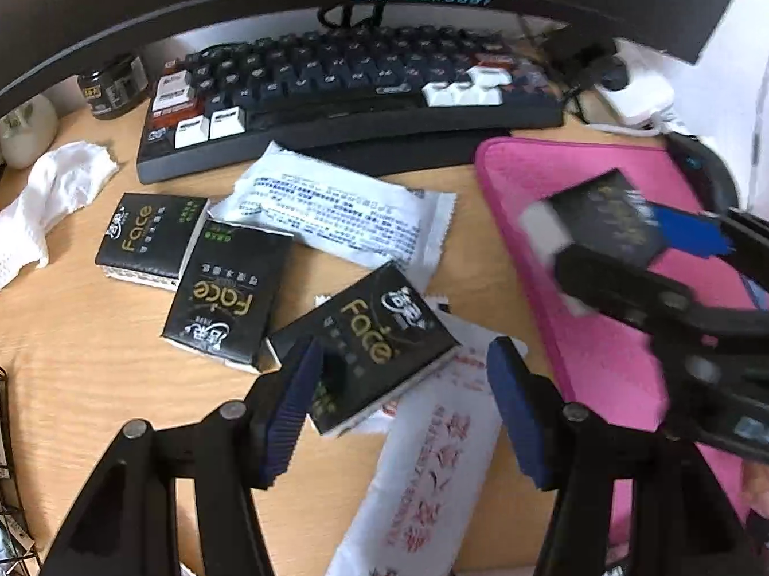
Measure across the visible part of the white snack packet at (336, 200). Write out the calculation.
Actual size: about 3.9 cm
Edge pixels: (319, 249), (347, 170)
Size in the image = sqrt((347 - 319)^2 + (249 - 170)^2) = 84 px
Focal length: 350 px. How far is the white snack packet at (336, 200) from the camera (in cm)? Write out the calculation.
Depth = focal length * actual size / size in the image = 350 * 3.9 / 84 = 16.2 cm
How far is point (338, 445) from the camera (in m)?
0.13
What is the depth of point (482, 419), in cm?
13.1
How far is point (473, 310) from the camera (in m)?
0.17
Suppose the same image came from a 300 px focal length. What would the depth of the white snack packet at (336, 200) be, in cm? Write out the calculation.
Depth = focal length * actual size / size in the image = 300 * 3.9 / 84 = 13.9 cm
